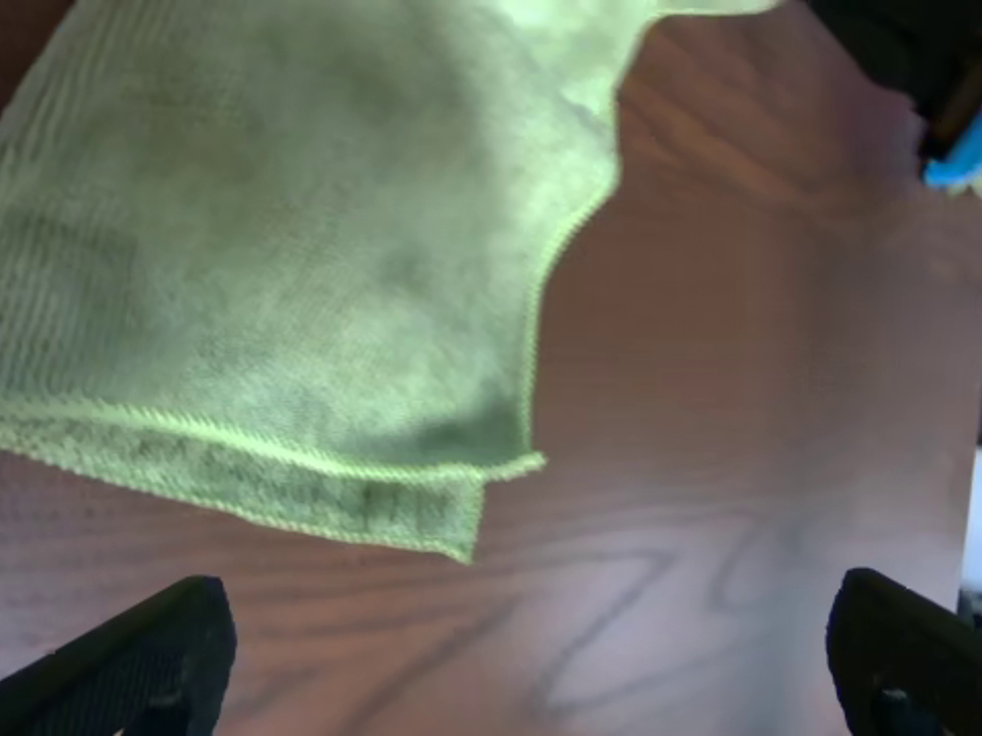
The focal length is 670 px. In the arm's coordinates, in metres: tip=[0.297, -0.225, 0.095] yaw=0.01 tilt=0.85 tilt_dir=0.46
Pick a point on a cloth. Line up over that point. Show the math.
Cloth: pixel (283, 185)
Spot straight below the gripper: (231, 469)
Offset right in the image ≈ 0.009 m
Offset up in the image ≈ 0.068 m
Image right, in the arm's axes = (cos(yaw), sin(yaw)) = (cos(0.01), sin(0.01)) = (1.000, 0.010)
Image up, in the arm's axes = (-sin(yaw), cos(yaw)) = (-0.010, 1.000)
Move = offset right × image right + offset up × image up = 0.009 × (1.000, 0.010) + 0.068 × (-0.010, 1.000) = (0.008, 0.068) m
Target = tip + move = (0.297, -0.225) + (0.008, 0.068) = (0.305, -0.157) m
Distance to move = √(0.008² + 0.068²) = 0.068 m
Lined up to begin with (within 0.02 m)? 0.068 ≥ 0.02, so no
